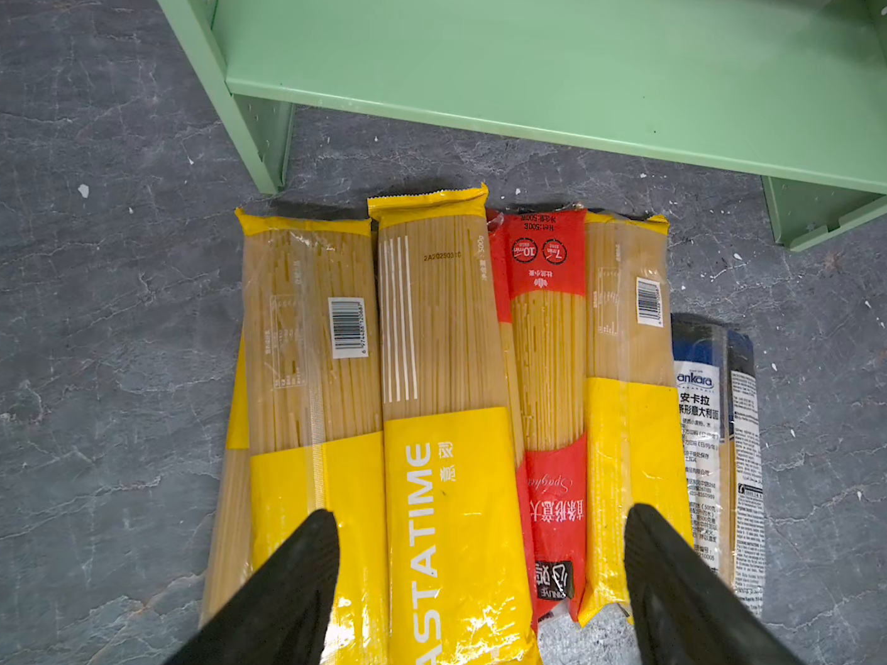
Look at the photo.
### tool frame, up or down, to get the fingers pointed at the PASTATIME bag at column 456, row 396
down

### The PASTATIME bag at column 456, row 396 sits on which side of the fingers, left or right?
left

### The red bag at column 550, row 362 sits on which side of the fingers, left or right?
right

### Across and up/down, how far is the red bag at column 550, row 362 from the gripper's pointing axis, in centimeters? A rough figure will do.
right by 5, down by 9

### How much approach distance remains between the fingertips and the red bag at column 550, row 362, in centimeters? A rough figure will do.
20

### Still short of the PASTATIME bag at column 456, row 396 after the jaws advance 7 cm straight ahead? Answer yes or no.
yes

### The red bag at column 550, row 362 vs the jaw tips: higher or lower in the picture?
higher

